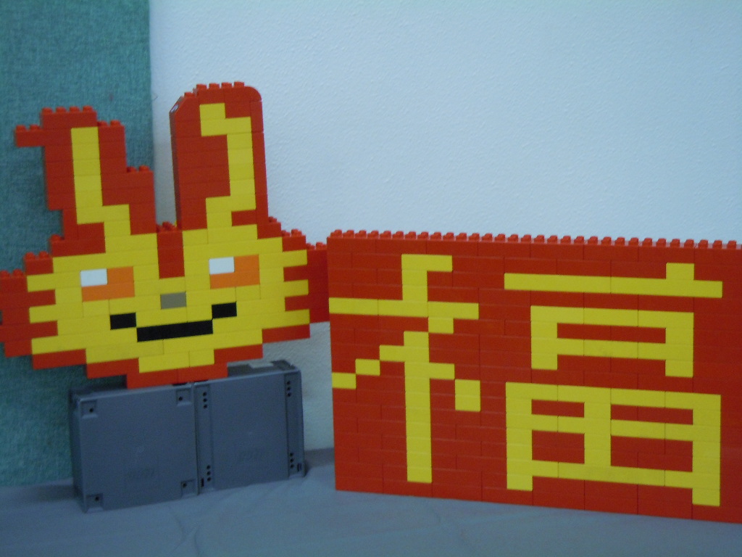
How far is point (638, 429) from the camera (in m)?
1.953
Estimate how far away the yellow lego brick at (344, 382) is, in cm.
207.6
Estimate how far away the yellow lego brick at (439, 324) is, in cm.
202.0
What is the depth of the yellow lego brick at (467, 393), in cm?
202.6
